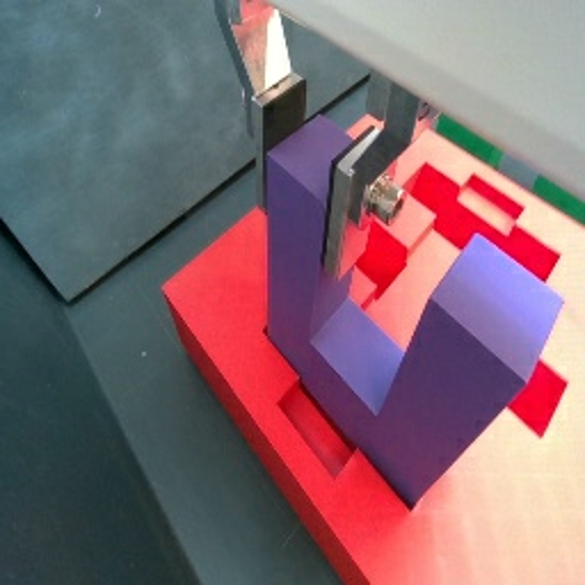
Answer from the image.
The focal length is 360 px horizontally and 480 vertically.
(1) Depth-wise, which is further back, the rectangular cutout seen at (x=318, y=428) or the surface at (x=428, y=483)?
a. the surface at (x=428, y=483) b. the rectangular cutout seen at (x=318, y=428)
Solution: b.
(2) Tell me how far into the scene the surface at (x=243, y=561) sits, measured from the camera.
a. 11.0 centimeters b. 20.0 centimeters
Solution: b.
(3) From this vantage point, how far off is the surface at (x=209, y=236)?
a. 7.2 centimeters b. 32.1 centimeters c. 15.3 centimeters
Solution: b.
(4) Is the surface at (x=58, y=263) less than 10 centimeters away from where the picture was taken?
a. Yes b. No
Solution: b.
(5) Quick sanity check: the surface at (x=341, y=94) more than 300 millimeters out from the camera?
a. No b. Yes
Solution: b.
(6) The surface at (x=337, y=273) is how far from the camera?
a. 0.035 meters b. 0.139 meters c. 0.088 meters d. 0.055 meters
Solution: b.
